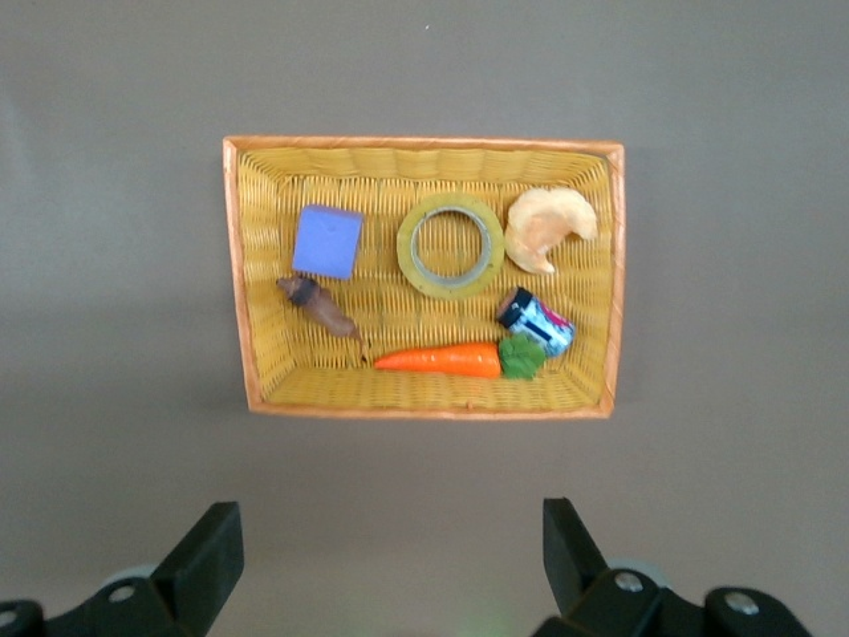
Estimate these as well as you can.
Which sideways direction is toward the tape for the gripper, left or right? Right.
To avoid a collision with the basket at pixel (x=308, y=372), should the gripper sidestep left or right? Right.
